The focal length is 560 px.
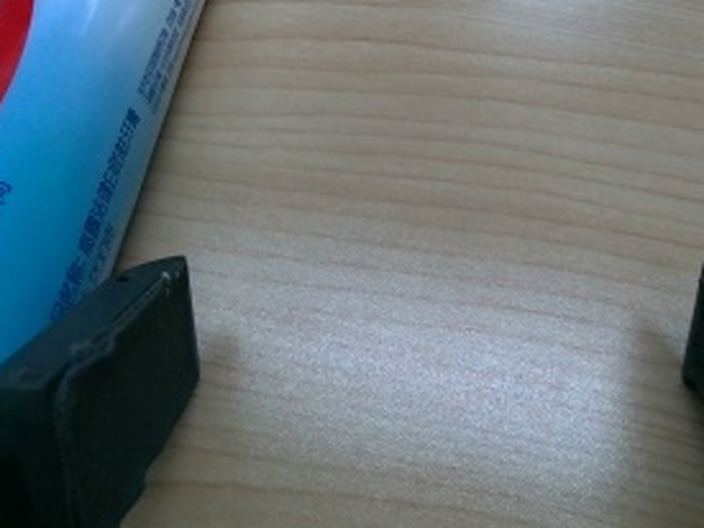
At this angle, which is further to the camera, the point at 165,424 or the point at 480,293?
the point at 480,293

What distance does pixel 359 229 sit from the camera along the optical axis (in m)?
0.117

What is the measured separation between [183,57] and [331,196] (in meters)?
0.047

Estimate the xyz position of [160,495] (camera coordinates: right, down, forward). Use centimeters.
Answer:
(-3.2, 3.9, 9.8)

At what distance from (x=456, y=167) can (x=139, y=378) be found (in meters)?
0.080

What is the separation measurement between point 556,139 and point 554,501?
77 millimetres

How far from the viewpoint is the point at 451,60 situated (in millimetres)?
136

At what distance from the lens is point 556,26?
13.9cm

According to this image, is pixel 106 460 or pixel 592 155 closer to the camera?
pixel 106 460

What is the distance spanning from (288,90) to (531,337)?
80 mm

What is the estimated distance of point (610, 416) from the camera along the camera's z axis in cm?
9.8

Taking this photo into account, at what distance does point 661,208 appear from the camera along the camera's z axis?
11.5cm

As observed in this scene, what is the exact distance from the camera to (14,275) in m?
0.082

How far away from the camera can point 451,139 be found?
0.126 meters

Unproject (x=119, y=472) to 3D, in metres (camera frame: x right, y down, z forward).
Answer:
(-0.027, 0.024, 0.066)

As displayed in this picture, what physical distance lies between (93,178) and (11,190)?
0.041ft

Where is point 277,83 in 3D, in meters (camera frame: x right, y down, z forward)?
(-0.018, -0.044, 0.135)

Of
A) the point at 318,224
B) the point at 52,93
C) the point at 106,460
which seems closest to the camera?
the point at 106,460

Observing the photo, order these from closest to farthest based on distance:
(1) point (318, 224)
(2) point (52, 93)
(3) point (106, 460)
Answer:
(3) point (106, 460) < (2) point (52, 93) < (1) point (318, 224)

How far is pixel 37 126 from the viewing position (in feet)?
0.300

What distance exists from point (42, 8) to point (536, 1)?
115mm

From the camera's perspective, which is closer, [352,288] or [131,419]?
[131,419]

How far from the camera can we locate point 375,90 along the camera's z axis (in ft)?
0.435
